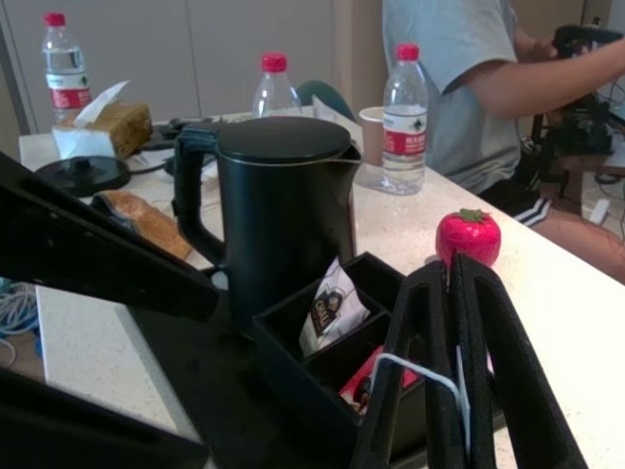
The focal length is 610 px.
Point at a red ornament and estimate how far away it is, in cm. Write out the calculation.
Position in the image: (467, 232)
Opposite edges: (436, 238), (500, 237)
Size in pixels = √((500 - 436)² + (238 - 237)²) = 64 px
Physical size ≈ 7.3 cm
Distance = focal length × physical size / size in pixels = 610 × 7.3 / 64 = 69.6 cm
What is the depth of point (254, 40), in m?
2.164
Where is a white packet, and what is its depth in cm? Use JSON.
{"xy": [336, 312], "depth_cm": 50.5}
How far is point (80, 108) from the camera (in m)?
1.037
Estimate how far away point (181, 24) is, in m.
2.019
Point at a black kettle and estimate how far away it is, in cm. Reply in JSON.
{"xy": [289, 159], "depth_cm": 50.3}
